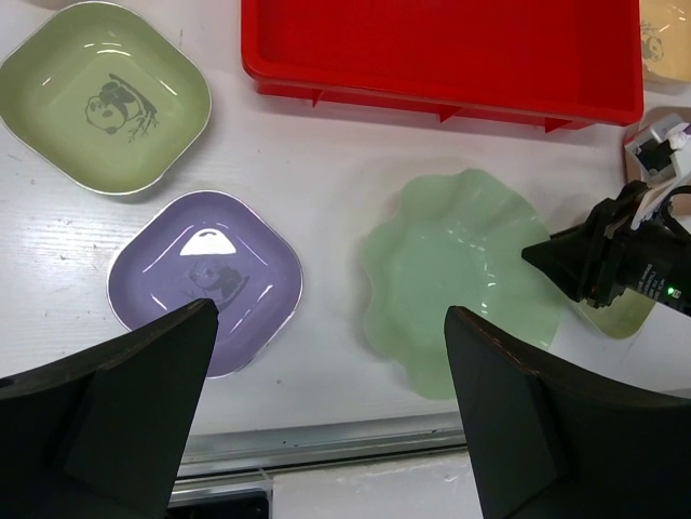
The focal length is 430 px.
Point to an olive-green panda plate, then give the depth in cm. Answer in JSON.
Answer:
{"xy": [104, 97], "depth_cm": 37.4}

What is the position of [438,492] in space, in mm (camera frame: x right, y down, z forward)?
(99, 244, 449)

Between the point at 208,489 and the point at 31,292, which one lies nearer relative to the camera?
the point at 31,292

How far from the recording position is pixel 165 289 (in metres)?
0.382

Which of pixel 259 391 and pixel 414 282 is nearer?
pixel 259 391

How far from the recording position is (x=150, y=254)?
1.224 feet

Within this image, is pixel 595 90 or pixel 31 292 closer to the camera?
pixel 31 292

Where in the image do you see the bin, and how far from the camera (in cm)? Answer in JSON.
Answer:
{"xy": [432, 44], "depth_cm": 47.6}

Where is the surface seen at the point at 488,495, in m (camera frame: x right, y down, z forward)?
(0.035, 0.058, 0.104)

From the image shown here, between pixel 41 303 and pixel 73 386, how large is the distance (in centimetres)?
34.9

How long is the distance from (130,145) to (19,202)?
0.330ft

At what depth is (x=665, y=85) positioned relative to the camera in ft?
1.925

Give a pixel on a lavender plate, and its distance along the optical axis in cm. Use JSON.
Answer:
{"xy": [206, 276], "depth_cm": 39.4}

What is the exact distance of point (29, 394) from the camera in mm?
68

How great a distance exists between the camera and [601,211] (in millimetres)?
343

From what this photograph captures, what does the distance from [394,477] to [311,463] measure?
0.286ft

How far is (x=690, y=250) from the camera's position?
321 millimetres

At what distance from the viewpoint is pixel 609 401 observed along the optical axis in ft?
0.210

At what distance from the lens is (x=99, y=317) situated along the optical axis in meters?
0.368

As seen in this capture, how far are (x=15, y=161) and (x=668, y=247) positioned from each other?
0.537 m
